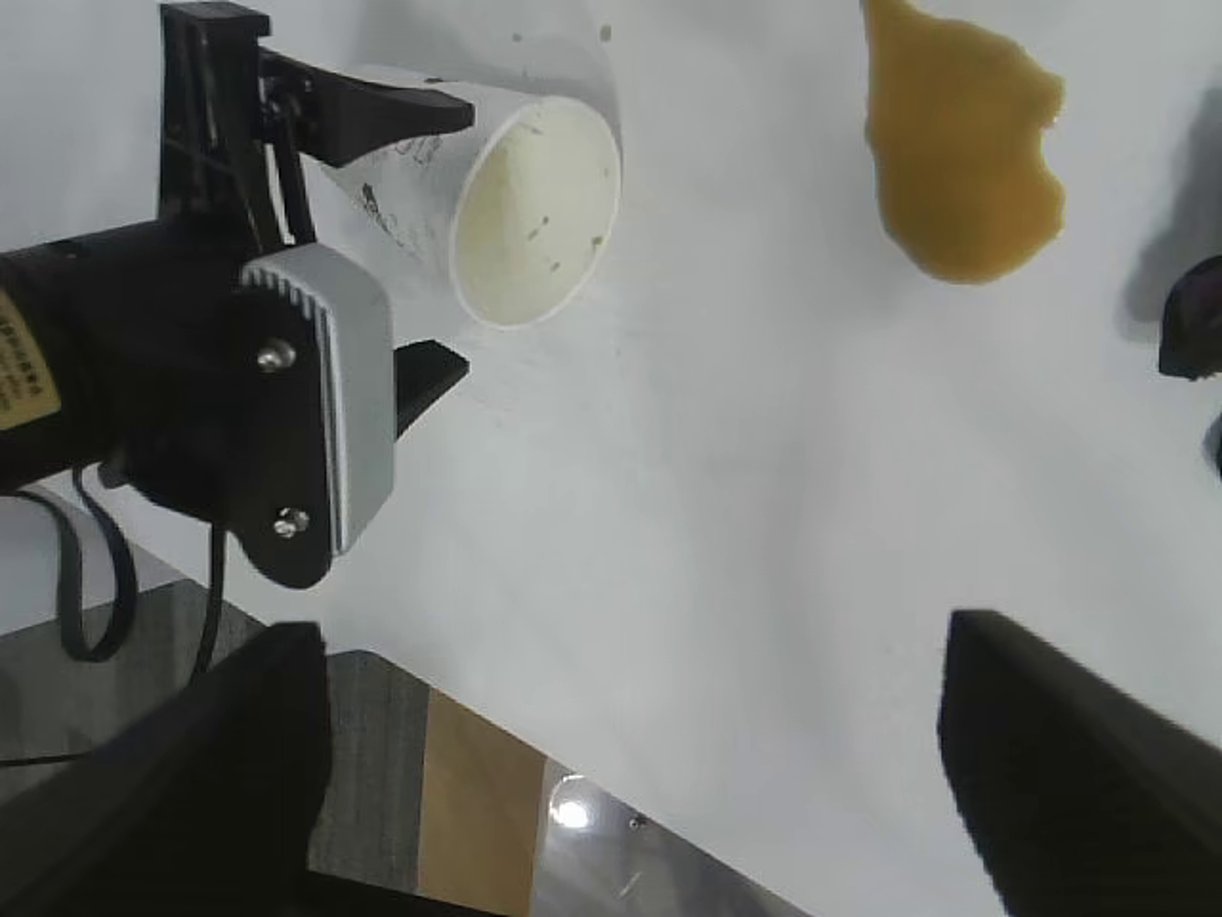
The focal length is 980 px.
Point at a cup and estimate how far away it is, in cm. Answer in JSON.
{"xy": [520, 172], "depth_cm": 37.1}
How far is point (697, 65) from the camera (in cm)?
36.3
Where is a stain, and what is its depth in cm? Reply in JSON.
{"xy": [965, 106], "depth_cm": 31.0}
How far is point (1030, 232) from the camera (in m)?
0.306
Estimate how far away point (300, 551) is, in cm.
22.4
